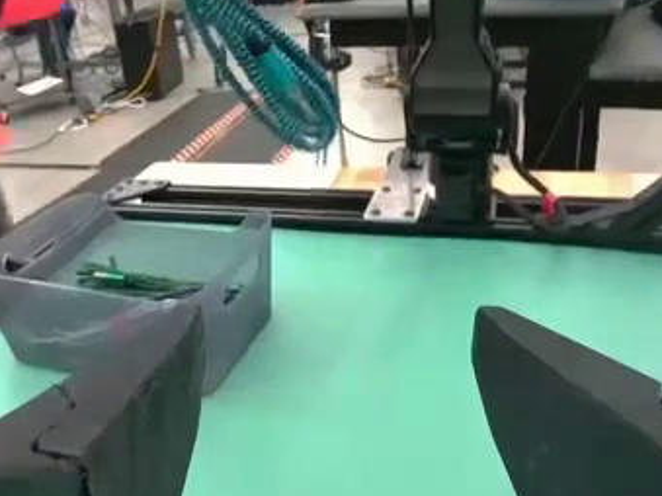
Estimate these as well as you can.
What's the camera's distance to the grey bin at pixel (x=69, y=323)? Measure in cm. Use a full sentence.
The camera is 43 centimeters from the grey bin at pixel (x=69, y=323).

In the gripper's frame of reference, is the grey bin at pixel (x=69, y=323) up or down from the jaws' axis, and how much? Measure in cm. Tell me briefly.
You'd move 16 centimeters down.

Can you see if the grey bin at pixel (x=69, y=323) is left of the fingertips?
yes

